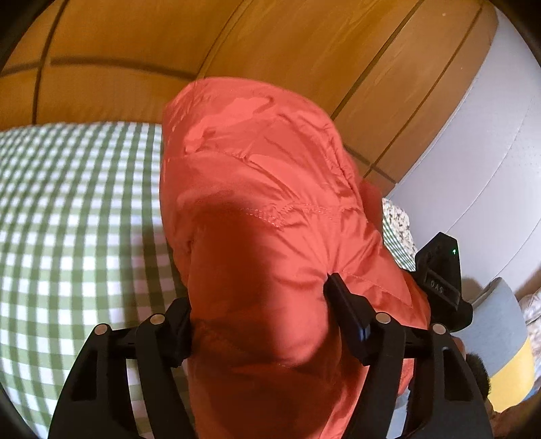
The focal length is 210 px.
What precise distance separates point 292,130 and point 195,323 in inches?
6.27

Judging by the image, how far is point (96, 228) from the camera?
198 mm

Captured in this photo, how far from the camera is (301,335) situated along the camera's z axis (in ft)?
0.250

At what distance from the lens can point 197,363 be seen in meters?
0.071

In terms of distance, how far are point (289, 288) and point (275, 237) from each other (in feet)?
0.083

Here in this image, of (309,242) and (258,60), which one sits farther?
(258,60)

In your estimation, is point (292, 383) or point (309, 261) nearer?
point (292, 383)

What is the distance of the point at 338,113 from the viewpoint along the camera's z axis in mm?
513

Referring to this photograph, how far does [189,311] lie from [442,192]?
1214 millimetres

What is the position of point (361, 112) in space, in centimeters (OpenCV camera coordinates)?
(28.7, -35.2, 53.3)

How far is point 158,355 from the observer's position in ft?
0.174

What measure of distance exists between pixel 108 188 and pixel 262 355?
12.20 inches

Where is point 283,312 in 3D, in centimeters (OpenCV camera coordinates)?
(0.5, 3.5, 7.7)

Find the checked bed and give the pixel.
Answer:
(68,219)

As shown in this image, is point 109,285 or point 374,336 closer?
point 374,336

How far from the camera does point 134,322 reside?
0.164 meters

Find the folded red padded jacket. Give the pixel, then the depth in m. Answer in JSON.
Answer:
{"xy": [270, 236], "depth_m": 0.096}

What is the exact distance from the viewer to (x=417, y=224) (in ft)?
3.057

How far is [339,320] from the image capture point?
0.086 metres
